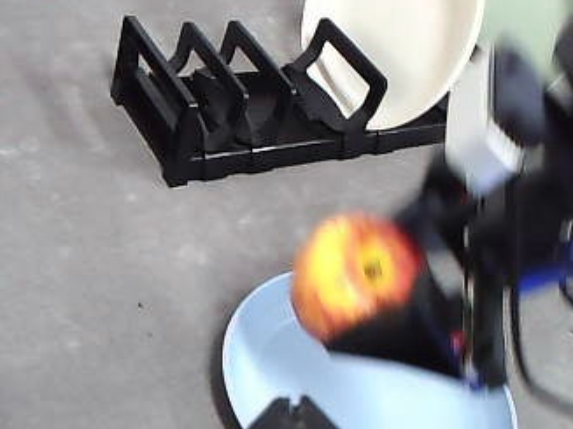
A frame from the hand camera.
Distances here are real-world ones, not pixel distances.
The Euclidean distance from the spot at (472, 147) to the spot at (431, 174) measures 4.7 centimetres.
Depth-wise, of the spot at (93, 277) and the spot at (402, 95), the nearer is the spot at (93, 277).
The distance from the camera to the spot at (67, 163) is 60.0 centimetres.
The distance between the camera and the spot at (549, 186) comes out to 34.7 centimetres.
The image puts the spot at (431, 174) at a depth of 39.1 centimetres.
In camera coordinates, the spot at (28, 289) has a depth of 50.3 centimetres.
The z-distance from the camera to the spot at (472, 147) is 34.6 centimetres.
